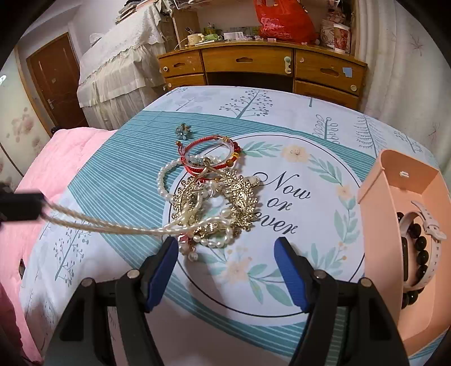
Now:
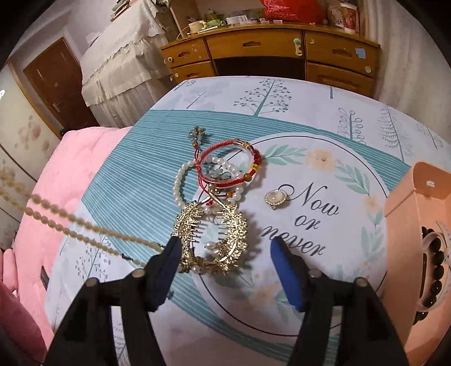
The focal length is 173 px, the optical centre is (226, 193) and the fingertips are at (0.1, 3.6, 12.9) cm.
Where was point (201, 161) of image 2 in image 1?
[185, 153]
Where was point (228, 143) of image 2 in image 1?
[210, 138]
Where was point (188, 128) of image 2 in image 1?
[176, 126]
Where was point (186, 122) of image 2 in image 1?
[175, 122]
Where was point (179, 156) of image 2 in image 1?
[165, 148]
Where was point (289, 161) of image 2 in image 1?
[265, 154]
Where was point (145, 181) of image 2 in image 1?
[131, 169]
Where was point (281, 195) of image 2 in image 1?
[255, 179]
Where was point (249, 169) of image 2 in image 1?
[230, 156]
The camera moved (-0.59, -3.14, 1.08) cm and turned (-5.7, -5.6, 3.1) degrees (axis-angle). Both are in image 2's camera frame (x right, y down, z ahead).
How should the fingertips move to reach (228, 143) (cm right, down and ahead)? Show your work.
Same point in image 1: (210, 138)
Lens distortion: small
Without the rotation = (210, 138) rotated by (5.7, 5.6, -3.1) degrees = (223, 119)
Disparity in y = 119 - 143 = -24 px
Pixels from centre = 119 - 193 = -74 px
Depth = (focal length * move down - pixels from centre * move ahead) / disparity = (173 * (-3.14) - (-74) * 1.08) / (-24) = (-543.22 - (-79.92)) / (-24) = -463.3 / (-24) = 19.3 cm
Right of the camera ~ 0.3 cm
Down from the camera ~ -5.8 cm
From the fingertips = (right, down, depth) - fingertips = (0.3, -5.8, 19.3) - (0.1, 3.6, 12.9) = (0.2, -9.4, 6.4) cm
Is that point where the fingertips would close? no
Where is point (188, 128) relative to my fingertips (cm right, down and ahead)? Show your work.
Same point in image 1: (176, 126)
Lens distortion: too large to triangulate
Depth by eye ~ 23.3 cm
Right of the camera ~ -5.4 cm
Down from the camera ~ -9.4 cm
From the fingertips = (right, down, depth) - fingertips = (-5.4, -9.4, 23.3) - (0.1, 3.6, 12.9) = (-5.5, -13.0, 10.4) cm
Is that point where the fingertips would close? no
